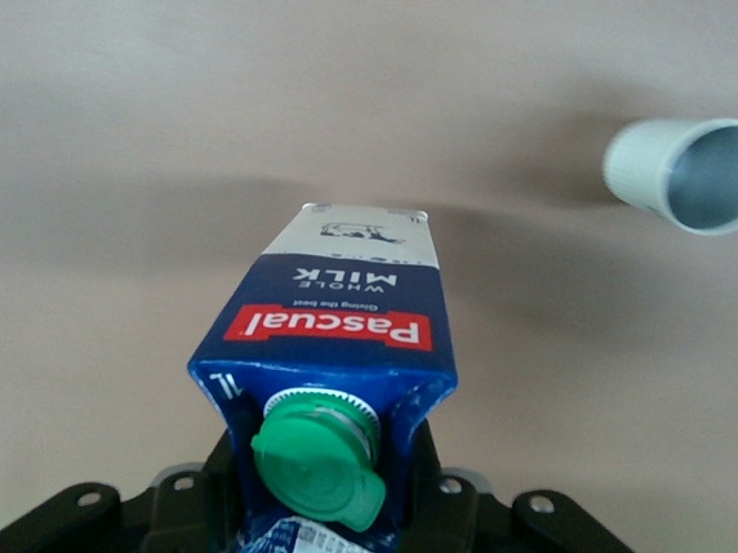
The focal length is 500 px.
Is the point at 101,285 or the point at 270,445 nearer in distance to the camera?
the point at 270,445

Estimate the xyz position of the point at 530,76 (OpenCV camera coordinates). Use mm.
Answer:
(138, -171, 426)

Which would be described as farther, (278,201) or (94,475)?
(94,475)

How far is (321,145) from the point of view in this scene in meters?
0.443

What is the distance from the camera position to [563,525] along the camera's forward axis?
0.102 metres

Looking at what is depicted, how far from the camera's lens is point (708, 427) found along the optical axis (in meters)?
0.548

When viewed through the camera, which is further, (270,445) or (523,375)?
(523,375)

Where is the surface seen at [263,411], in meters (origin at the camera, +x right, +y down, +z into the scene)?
(-0.028, 0.036, 0.132)

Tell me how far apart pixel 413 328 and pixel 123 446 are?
0.526 metres

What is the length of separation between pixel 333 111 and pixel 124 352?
323 mm

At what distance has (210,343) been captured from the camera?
0.133 m

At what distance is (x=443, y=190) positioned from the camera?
45.8cm

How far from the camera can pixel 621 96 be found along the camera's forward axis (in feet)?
1.416

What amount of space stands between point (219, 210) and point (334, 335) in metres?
0.357

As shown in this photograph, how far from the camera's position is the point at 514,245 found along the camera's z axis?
1.561 ft

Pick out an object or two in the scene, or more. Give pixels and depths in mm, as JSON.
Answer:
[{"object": "milk", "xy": [338, 330], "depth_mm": 142}, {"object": "cup", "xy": [693, 175], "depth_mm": 437}]

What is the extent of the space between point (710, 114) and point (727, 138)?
7.2cm

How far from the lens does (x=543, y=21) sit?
41.1 centimetres
